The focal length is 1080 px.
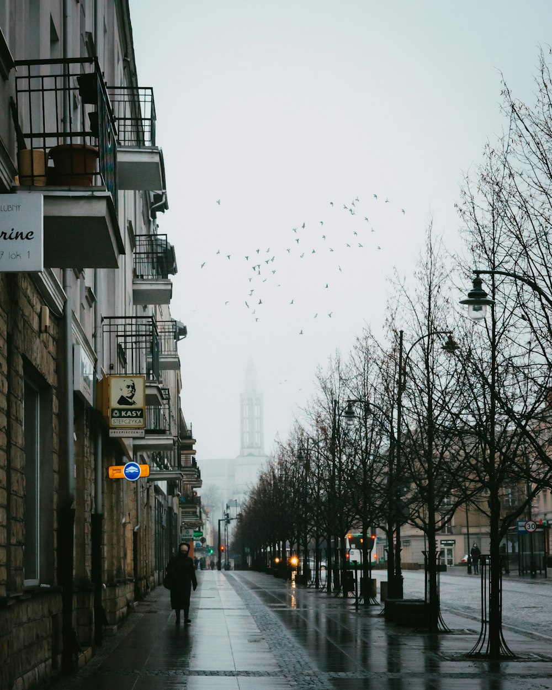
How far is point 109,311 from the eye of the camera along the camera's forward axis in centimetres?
2255

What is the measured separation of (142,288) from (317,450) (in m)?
12.8

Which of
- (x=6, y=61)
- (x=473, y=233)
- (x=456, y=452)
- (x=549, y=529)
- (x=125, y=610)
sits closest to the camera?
(x=6, y=61)

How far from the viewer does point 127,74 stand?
27.6 metres

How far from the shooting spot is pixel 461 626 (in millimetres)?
22594

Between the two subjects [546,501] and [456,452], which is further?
[546,501]

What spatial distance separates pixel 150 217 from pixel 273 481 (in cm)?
3118

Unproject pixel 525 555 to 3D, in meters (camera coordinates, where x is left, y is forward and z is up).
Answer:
(-14.11, 61.06, -11.92)

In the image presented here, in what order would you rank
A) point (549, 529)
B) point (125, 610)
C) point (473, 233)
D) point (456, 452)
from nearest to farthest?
point (473, 233), point (456, 452), point (125, 610), point (549, 529)

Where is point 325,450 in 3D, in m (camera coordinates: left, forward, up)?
(-1.85, 40.00, -3.90)

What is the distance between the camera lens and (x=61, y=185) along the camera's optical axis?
31.9 ft

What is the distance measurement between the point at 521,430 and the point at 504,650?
449 cm

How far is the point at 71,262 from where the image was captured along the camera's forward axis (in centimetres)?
1102

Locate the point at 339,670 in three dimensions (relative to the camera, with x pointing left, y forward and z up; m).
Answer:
(-0.85, 14.48, -4.37)

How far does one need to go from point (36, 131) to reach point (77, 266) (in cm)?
176

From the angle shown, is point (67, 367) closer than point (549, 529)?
Yes

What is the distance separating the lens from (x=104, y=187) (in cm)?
970

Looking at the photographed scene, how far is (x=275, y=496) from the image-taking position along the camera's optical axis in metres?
65.5

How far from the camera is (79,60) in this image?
9.55 m

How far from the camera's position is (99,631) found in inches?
701

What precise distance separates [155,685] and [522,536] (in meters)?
51.1

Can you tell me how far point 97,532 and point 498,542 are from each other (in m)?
6.48

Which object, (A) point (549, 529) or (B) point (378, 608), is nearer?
(B) point (378, 608)
